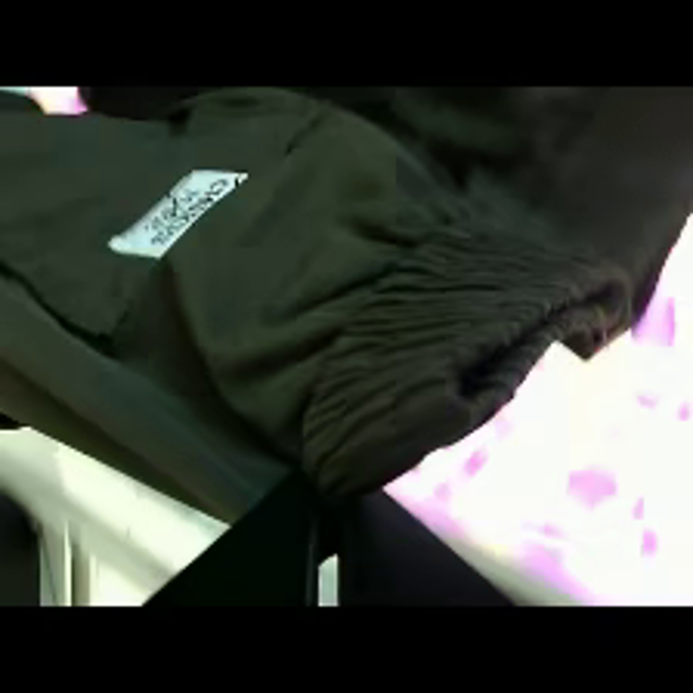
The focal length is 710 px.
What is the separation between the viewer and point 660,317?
0.303 meters

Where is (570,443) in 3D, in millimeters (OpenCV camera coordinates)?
(119, 26, 312)

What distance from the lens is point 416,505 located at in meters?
0.327

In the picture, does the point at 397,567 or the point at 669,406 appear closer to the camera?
the point at 397,567

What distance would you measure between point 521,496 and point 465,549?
0.035 meters

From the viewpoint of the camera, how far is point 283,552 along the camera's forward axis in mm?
115

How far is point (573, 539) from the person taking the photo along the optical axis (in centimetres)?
30.9

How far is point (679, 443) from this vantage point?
302mm

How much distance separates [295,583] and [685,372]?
0.254 metres

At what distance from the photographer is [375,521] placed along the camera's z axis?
0.128 m

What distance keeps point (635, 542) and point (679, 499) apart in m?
0.026

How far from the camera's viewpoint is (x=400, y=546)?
0.117m

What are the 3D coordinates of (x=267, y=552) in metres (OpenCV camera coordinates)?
(-0.005, 0.027, 0.115)

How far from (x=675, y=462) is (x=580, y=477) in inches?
1.53

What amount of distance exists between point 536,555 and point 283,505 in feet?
0.705

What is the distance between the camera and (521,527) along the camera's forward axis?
31.5 centimetres

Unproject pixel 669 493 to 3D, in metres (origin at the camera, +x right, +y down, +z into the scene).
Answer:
(0.157, 0.046, 0.302)

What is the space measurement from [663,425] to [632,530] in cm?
4.7

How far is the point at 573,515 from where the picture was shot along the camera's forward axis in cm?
31.0
